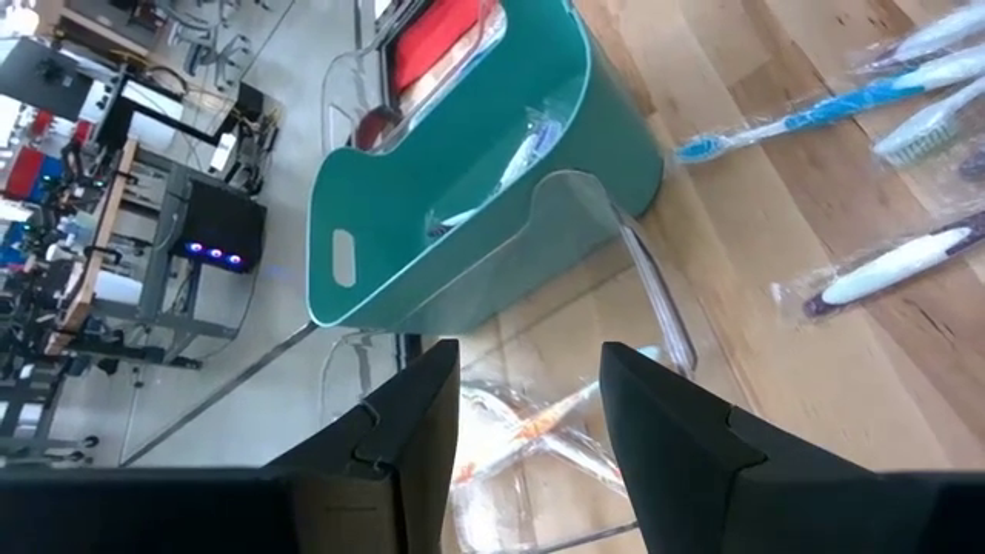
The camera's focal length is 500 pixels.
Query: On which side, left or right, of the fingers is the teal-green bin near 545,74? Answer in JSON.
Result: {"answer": "right"}
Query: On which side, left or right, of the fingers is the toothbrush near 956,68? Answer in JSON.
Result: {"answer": "right"}
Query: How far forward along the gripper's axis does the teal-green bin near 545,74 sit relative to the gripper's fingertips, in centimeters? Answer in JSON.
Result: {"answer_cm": 34}
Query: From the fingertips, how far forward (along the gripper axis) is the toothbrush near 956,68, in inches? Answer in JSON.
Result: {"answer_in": 6}
